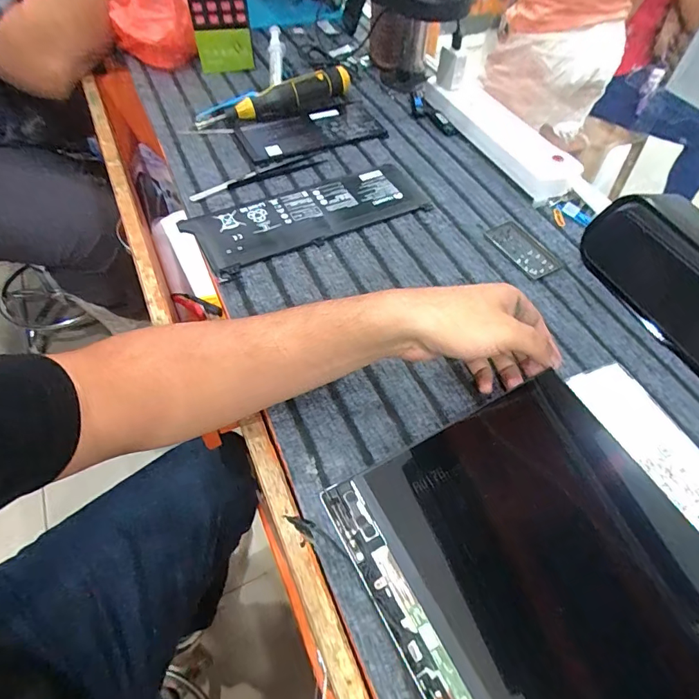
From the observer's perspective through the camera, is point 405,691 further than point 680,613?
No

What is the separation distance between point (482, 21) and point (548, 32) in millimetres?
551

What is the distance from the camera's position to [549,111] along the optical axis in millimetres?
1150

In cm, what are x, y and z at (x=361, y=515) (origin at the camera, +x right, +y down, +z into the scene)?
(0.8, 11.5, 31.4)

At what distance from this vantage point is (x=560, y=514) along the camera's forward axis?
64.7 cm

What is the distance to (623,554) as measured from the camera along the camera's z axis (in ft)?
1.989

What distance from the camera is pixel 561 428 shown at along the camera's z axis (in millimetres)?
643

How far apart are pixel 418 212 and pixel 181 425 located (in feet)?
1.136

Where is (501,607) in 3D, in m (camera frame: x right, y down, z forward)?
(0.220, 0.374, 0.656)

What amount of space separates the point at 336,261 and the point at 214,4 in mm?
437

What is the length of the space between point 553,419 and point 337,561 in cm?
45.5

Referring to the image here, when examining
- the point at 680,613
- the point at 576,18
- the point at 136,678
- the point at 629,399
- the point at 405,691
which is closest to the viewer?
the point at 405,691

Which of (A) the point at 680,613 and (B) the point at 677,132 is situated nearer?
(A) the point at 680,613

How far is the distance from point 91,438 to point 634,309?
1.625ft

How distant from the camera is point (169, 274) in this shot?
2.125 feet

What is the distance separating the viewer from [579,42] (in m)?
1.009

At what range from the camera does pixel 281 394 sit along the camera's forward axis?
33.8cm

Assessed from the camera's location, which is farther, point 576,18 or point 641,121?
point 641,121

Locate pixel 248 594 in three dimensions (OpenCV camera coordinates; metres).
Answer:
(-0.218, 0.526, 0.974)

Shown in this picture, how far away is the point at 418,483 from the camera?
326 mm

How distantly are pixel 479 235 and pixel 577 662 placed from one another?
0.571m

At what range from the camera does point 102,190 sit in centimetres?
81.5

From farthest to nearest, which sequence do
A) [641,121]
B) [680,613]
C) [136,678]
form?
[641,121]
[680,613]
[136,678]
